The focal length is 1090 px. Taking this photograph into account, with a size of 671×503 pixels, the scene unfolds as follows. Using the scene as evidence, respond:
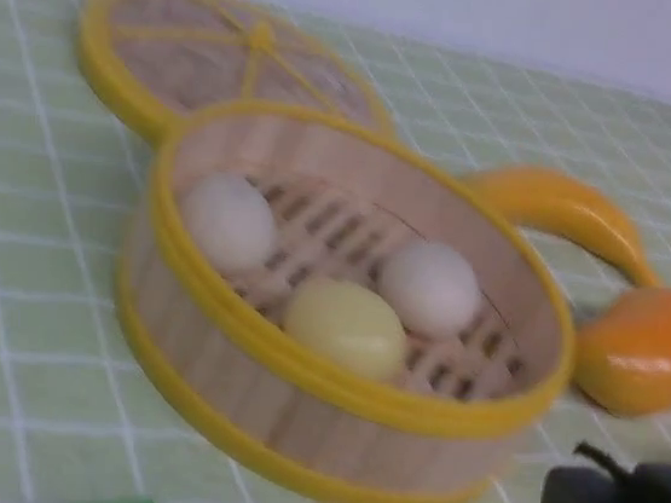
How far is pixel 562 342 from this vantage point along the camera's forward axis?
0.55 meters

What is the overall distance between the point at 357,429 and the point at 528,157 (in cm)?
46.9

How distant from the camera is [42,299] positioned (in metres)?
0.49

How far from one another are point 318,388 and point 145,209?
121mm

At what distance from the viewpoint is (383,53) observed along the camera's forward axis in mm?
906

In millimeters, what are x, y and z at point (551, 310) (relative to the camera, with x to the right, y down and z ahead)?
(108, 30, 570)

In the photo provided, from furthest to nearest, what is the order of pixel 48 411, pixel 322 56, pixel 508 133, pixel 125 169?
pixel 508 133 → pixel 322 56 → pixel 125 169 → pixel 48 411

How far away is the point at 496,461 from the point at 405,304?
8.7cm

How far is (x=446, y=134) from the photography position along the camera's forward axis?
843 mm

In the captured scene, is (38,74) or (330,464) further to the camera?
(38,74)

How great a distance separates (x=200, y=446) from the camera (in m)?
0.47

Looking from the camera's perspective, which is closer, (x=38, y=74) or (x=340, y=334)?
(x=340, y=334)

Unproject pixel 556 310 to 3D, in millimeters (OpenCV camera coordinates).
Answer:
(110, 30, 569)

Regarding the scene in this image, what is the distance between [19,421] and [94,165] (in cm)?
19.8

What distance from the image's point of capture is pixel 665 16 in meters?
1.04

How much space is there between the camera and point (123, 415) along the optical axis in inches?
18.14

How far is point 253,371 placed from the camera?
0.45 meters

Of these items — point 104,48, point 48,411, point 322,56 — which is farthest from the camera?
point 322,56

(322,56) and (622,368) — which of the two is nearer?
(622,368)

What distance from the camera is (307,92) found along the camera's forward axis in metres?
0.71

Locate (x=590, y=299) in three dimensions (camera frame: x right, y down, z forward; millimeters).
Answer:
(163, 31, 735)

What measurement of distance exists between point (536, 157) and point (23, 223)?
47.8 centimetres

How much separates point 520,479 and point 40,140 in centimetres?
30.7
